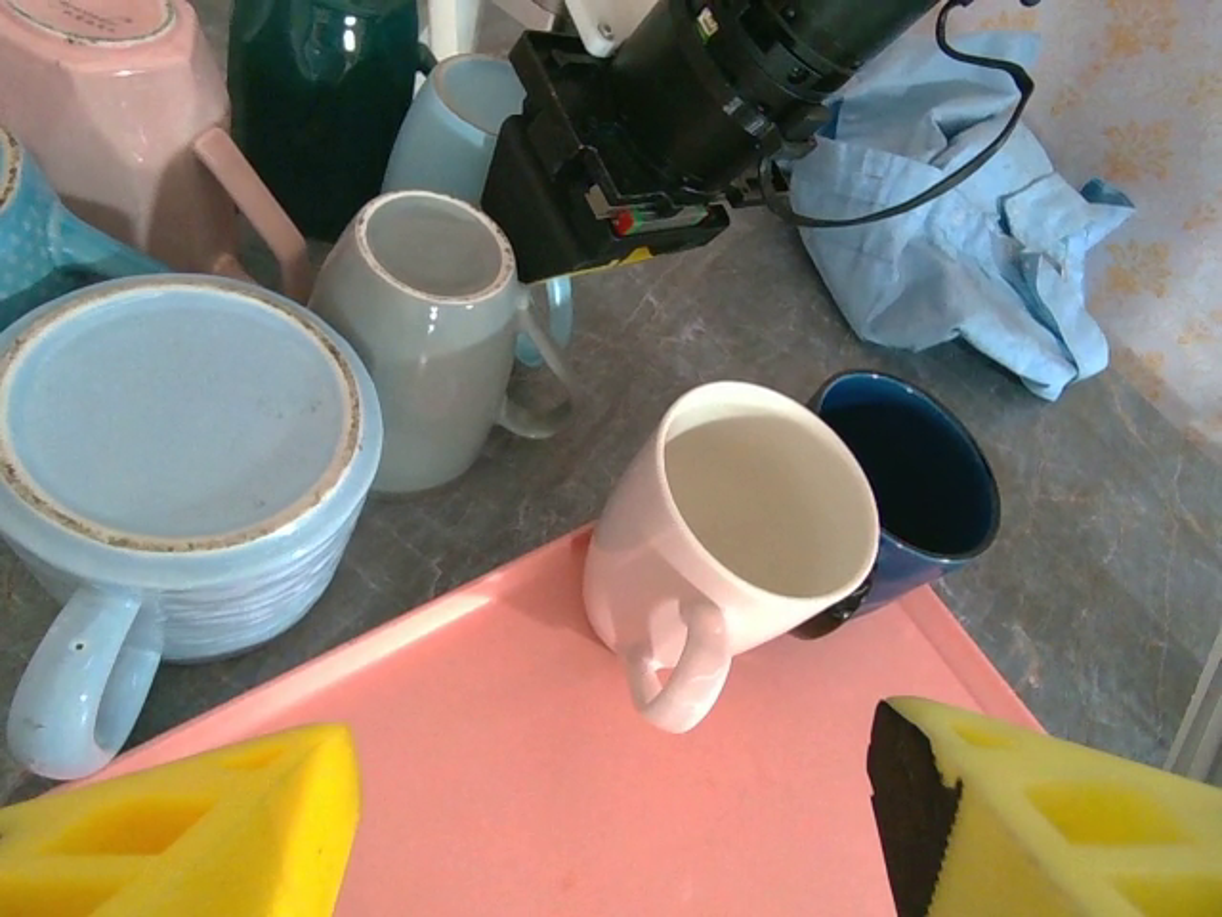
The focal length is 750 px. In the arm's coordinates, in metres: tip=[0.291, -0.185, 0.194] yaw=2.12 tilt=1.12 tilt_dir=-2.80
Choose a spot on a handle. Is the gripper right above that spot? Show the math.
Handle: pixel (86, 679)
Where the gripper would land: (387, 891)
Offset right in the picture ≈ -0.085 m
Offset up in the picture ≈ 0.033 m
Picture right, in the arm's axes = (cos(yaw), sin(yaw)) = (cos(2.12), sin(2.12)) = (-0.522, 0.853)
Picture up, in the arm's axes = (-sin(yaw), cos(yaw)) = (-0.853, -0.522)
Move = offset right × picture right + offset up × picture up = -0.085 × (-0.522, 0.853) + 0.033 × (-0.853, -0.522) = (0.016, -0.090) m
Goal = tip + move = (0.291, -0.185) + (0.016, -0.090) = (0.307, -0.275) m
Length of the move = √(0.016² + (-0.090)²) = 0.091 m
Lined up (within 0.02 m)? 0.091 ≥ 0.02, so no
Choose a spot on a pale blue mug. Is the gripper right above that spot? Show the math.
Pale blue mug: pixel (52, 253)
Where the gripper would land: (387, 891)
Offset right in the picture ≈ -0.131 m
Offset up in the picture ≈ 0.142 m
Picture right, in the arm's axes = (cos(yaw), sin(yaw)) = (cos(2.12), sin(2.12)) = (-0.522, 0.853)
Picture up, in the arm's axes = (-sin(yaw), cos(yaw)) = (-0.853, -0.522)
Move = offset right × picture right + offset up × picture up = -0.131 × (-0.522, 0.853) + 0.142 × (-0.853, -0.522) = (-0.053, -0.186) m
Goal = tip + move = (0.291, -0.185) + (-0.053, -0.186) = (0.238, -0.371) m
Length of the move = √((-0.053)² + (-0.186)²) = 0.193 m
Lined up (within 0.02 m)? 0.193 ≥ 0.02, so no
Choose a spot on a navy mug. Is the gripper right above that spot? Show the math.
Navy mug: pixel (927, 469)
Where the gripper would land: (387, 891)
Offset right in the picture ≈ 0.198 m
Offset up in the picture ≈ 0.167 m
Picture right, in the arm's axes = (cos(yaw), sin(yaw)) = (cos(2.12), sin(2.12)) = (-0.522, 0.853)
Picture up, in the arm's axes = (-sin(yaw), cos(yaw)) = (-0.853, -0.522)
Move = offset right × picture right + offset up × picture up = 0.198 × (-0.522, 0.853) + 0.167 × (-0.853, -0.522) = (-0.246, 0.082) m
Goal = tip + move = (0.291, -0.185) + (-0.246, 0.082) = (0.045, -0.103) m
Length of the move = √((-0.246)² + 0.082²) = 0.259 m
Lined up (within 0.02 m)? 0.259 ≥ 0.02, so no
